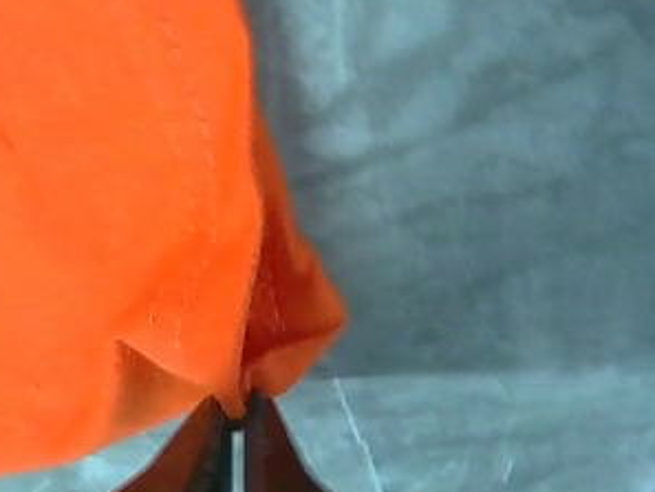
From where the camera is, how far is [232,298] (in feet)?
0.45

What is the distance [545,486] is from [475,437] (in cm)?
1.9

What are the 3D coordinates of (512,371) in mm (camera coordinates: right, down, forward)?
(32, 22, 153)

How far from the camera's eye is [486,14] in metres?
0.12

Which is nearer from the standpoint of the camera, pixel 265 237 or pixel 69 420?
pixel 265 237

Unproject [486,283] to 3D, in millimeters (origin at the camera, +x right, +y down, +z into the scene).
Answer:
(26, 6, 144)

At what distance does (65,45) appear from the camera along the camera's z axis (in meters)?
0.12

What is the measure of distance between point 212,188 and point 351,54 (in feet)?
0.10

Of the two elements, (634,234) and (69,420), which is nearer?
(634,234)

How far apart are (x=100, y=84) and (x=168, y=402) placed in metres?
0.06

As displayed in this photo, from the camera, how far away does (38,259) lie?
0.475 ft

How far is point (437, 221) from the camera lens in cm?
13.8

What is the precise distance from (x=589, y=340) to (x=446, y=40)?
0.06 m

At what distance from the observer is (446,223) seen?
138 mm

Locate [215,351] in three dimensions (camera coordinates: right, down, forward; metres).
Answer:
(-0.018, 0.017, 0.140)

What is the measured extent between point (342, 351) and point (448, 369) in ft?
0.06

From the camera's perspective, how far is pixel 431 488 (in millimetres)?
171

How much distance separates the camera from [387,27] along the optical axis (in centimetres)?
12.3

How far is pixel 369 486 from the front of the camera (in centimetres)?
17.2
